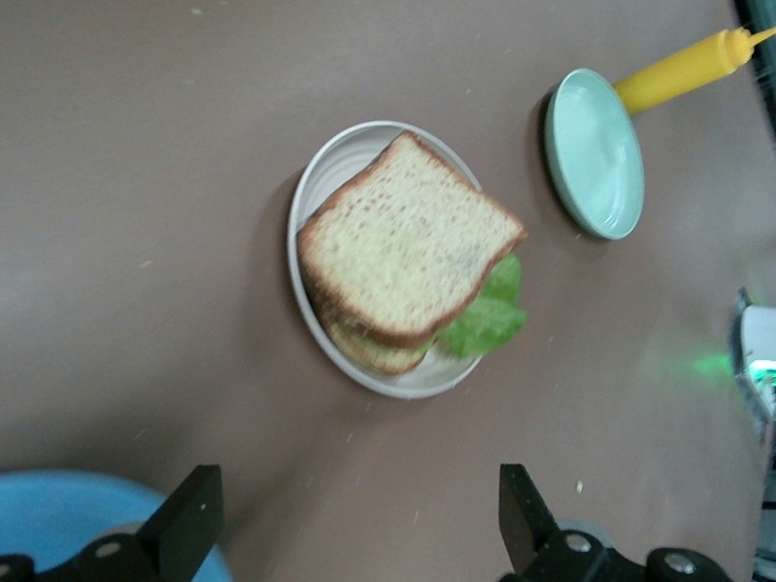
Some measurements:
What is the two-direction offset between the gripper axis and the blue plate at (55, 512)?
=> Shift 13.9 centimeters to the left and 3.7 centimeters down.
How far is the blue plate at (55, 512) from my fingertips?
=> I estimate 14.9 centimeters.
